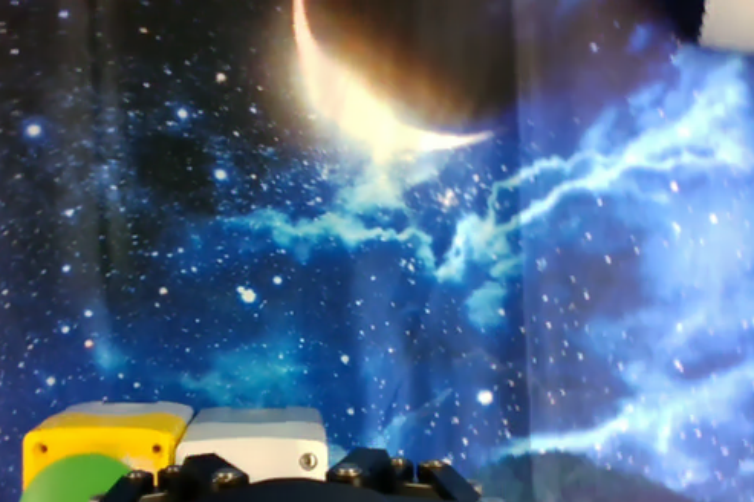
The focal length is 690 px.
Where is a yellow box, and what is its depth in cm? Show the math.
Position in the image: (124, 430)
Opposite edges: (23, 450), (184, 429)
Apparent size = √((184 - 23)² + (450 - 429)²) = 162 px
Actual size ≈ 7.3 cm
Depth = focal length × actual size / apparent size = 690 × 7.3 / 162 = 31.1 cm
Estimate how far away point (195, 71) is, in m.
0.376
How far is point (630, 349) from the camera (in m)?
0.402
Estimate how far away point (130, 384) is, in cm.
38.1
